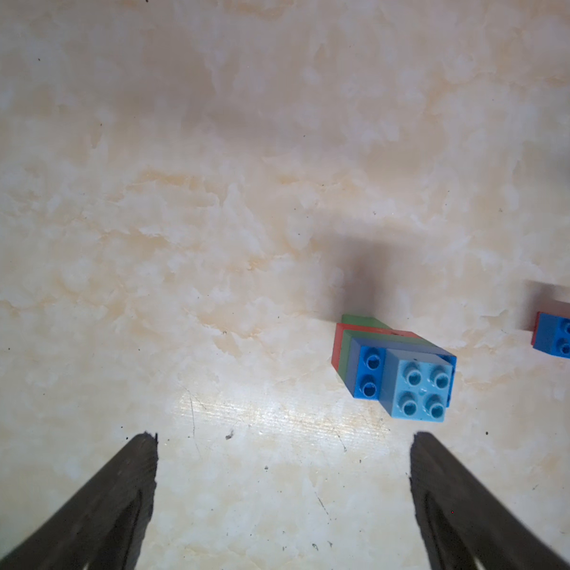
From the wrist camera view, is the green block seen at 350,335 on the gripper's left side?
Nope
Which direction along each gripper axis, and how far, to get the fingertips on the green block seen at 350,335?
Right 50 mm; down 44 mm; forward 115 mm
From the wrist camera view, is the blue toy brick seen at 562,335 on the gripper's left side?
Nope
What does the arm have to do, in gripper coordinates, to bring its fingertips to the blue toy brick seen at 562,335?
Right 242 mm; down 76 mm; forward 157 mm
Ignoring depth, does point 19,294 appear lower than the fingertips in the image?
Nope
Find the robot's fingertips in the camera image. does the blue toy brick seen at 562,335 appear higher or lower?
Higher
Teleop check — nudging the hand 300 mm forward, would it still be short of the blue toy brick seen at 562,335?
Nope
